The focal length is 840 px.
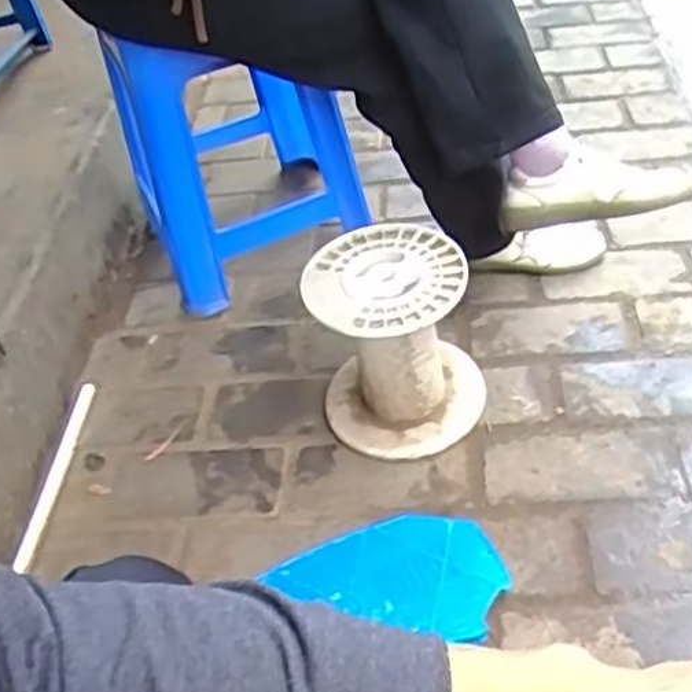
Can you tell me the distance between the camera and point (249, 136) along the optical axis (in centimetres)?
173.1

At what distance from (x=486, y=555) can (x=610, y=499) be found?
0.585 feet

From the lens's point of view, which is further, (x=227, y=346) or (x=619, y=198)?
(x=227, y=346)

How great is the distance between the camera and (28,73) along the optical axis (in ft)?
6.740

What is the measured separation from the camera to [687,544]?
960mm

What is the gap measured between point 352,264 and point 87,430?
50.4cm

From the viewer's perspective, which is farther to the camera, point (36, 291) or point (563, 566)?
point (36, 291)

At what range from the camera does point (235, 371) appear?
1.326 m

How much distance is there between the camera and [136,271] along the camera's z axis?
5.351 ft

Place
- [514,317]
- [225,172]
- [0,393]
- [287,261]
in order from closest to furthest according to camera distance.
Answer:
1. [0,393]
2. [514,317]
3. [287,261]
4. [225,172]

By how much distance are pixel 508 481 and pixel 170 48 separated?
0.742 metres

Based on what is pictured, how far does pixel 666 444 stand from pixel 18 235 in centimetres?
102.7

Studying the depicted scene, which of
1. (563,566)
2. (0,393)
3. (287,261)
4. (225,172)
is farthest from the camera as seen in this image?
(225,172)

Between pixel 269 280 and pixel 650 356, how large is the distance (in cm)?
64.7

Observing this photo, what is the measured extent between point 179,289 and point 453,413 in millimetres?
577

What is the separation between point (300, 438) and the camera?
119.1cm

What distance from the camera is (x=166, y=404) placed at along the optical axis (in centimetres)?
130.6

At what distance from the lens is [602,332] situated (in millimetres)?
1236

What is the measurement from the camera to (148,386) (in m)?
1.342

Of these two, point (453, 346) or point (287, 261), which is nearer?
point (453, 346)

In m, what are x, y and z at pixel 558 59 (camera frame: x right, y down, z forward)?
(0.487, -0.658, 1.901)

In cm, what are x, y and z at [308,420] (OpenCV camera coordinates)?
(-5.3, 10.6, 120.5)

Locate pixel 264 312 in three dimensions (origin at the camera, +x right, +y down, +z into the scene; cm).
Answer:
(-13.5, -5.6, 141.1)
